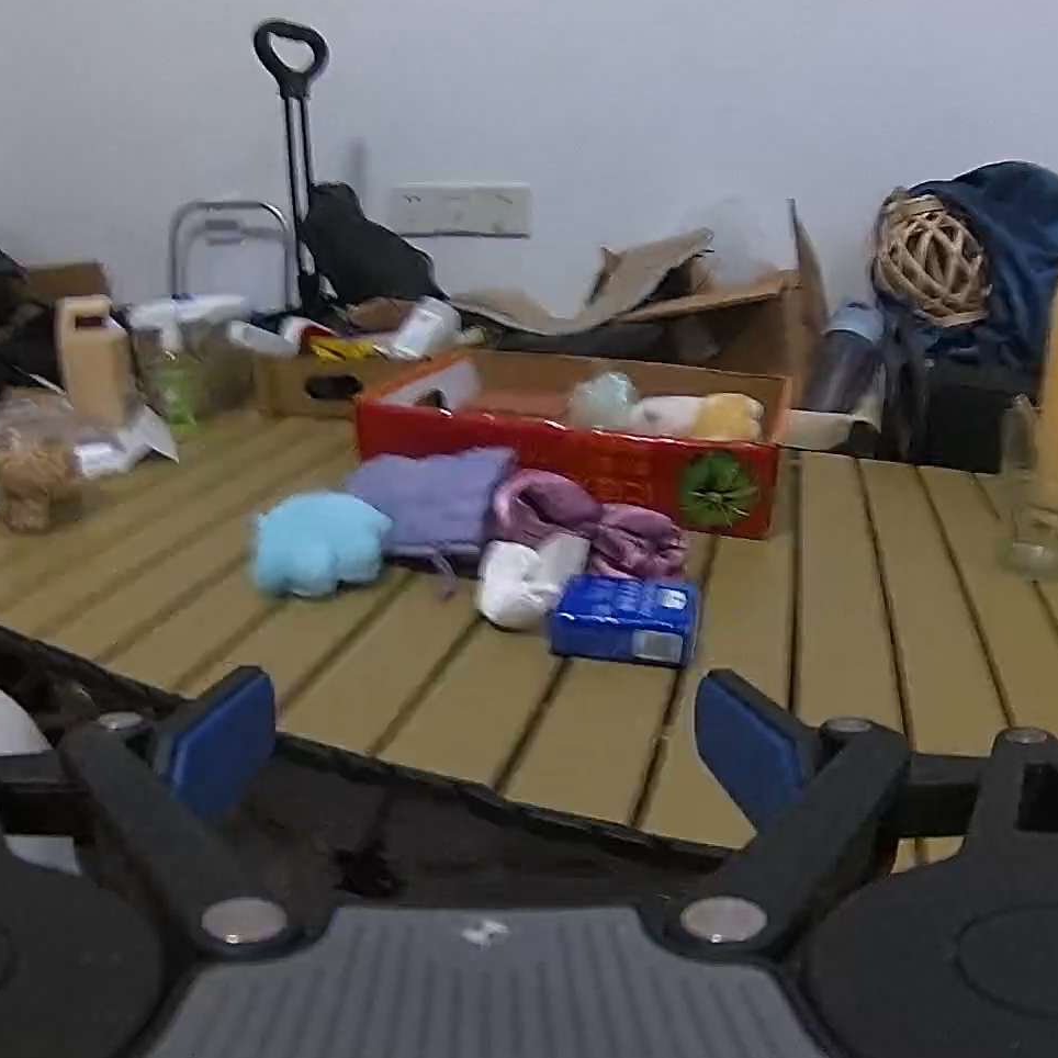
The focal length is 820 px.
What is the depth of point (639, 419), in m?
0.704
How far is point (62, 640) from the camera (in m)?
0.428
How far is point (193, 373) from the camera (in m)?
0.847
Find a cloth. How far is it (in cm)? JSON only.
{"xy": [1025, 213], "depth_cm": 90.6}
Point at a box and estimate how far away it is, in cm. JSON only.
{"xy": [708, 485], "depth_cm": 54.7}
